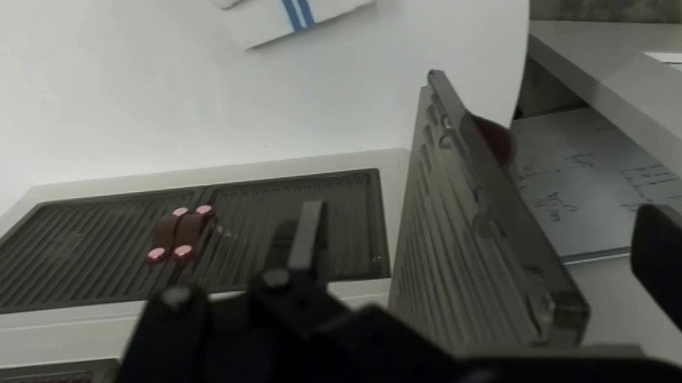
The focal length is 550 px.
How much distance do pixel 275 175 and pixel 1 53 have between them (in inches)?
12.87

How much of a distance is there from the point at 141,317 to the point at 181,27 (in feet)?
1.815

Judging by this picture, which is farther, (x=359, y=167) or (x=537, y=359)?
(x=359, y=167)

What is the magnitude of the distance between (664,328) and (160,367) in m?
0.855

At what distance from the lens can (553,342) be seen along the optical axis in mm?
130

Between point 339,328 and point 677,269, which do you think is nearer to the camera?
point 339,328

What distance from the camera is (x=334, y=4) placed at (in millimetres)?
547

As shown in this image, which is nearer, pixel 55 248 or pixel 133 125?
pixel 55 248

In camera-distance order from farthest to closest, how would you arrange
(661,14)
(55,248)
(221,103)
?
1. (661,14)
2. (221,103)
3. (55,248)

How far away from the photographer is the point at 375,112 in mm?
647

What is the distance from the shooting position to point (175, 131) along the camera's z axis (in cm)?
66.5

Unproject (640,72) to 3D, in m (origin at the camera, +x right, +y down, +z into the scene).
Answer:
(0.459, -0.182, 0.816)

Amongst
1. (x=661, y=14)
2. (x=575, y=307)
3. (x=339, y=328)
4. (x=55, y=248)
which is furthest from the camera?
(x=661, y=14)

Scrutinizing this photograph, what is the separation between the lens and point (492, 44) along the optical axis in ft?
1.980

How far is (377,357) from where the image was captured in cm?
8.9

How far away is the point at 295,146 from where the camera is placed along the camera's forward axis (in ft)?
2.203

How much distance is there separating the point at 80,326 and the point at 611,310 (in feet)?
2.324

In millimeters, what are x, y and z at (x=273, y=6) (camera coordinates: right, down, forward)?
(-68, -188, 557)

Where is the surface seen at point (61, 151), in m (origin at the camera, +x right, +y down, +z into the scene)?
(-0.333, -0.049, 0.683)

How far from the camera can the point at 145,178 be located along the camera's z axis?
2.238ft

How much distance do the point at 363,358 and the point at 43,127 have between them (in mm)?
684

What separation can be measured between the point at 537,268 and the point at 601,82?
74.6 cm

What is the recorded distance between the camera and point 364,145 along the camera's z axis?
66.8cm
